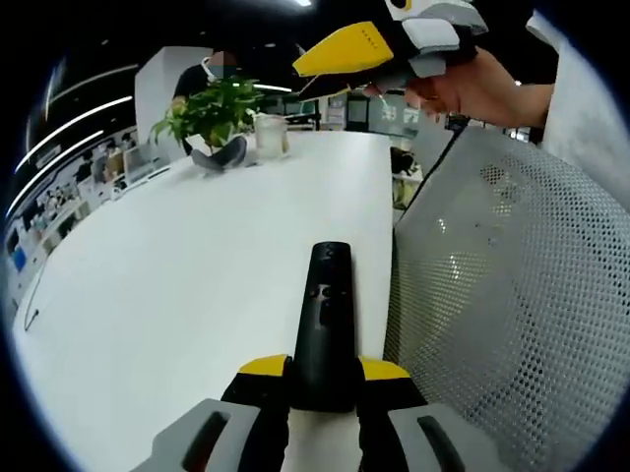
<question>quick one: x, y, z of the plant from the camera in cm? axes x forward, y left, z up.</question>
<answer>(44.0, 30.5, 40.5)</answer>
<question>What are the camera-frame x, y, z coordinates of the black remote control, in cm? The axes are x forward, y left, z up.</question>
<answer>(9.9, 0.2, -6.5)</answer>
